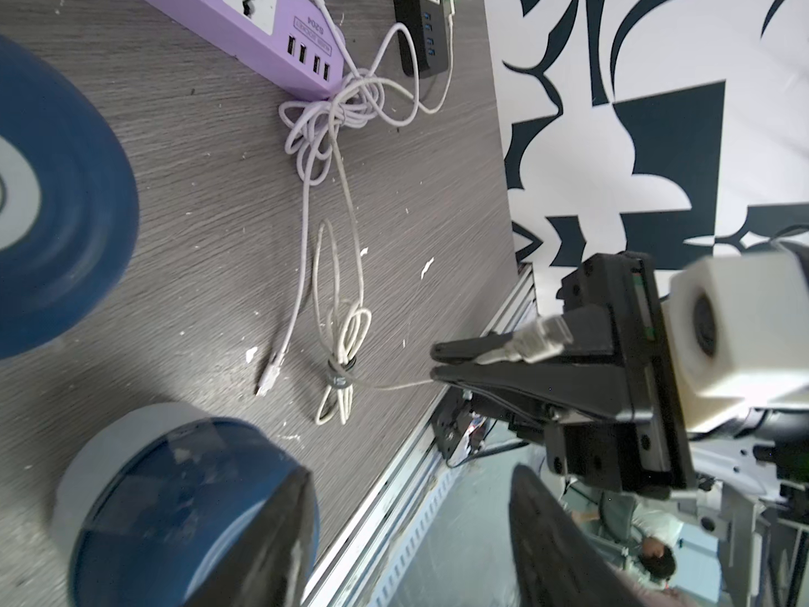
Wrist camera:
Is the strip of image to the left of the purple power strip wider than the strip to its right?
no
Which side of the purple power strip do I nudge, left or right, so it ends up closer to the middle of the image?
left
